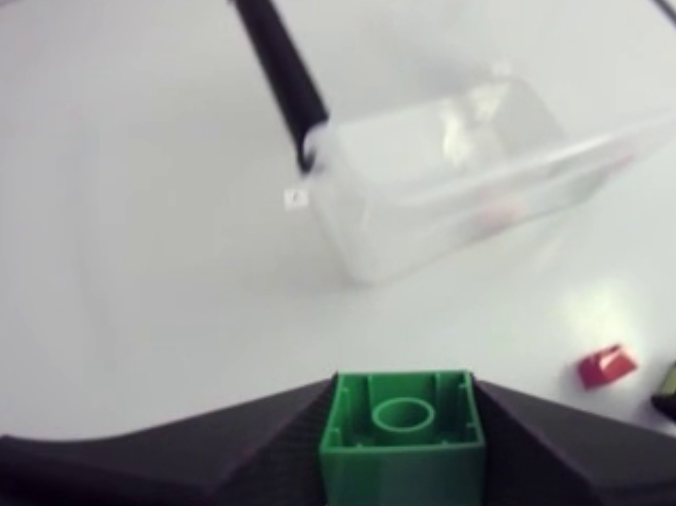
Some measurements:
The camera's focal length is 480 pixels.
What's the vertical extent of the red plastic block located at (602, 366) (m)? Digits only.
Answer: 0.032
